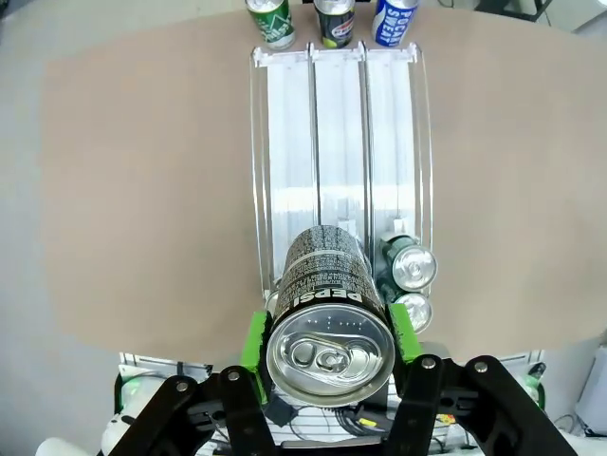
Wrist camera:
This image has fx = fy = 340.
Q1. What's the range from the camera to the can located at <326, 284>? Round it.
A1. The depth is 14 centimeters.

Q2. What's the range from the camera to the surface at <88, 232>? Round it.
A2. The depth is 55 centimeters.

Q3. What's the range from the camera to the surface at <419, 17>? Round it.
A3. The depth is 45 centimeters.

Q4. What's the range from the camera to the surface at <189, 29>? Round it.
A4. The depth is 48 centimeters.

